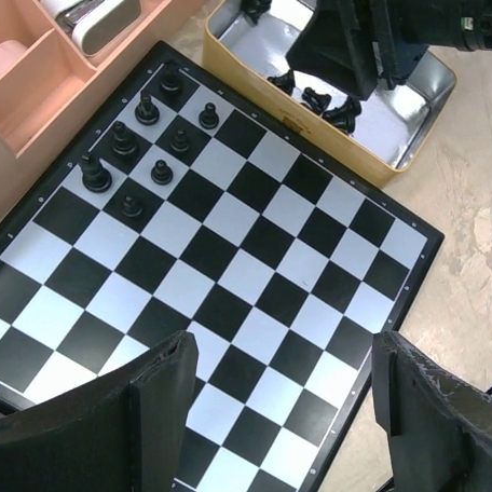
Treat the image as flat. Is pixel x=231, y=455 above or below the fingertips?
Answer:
Below.
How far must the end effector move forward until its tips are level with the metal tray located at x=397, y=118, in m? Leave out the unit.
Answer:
0.302
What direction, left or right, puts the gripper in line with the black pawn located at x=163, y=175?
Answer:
left
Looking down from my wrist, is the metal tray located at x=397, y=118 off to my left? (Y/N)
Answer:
N.
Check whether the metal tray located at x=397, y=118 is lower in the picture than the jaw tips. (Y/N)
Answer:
N.
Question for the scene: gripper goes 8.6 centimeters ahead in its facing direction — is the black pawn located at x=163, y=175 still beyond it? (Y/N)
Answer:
Y.
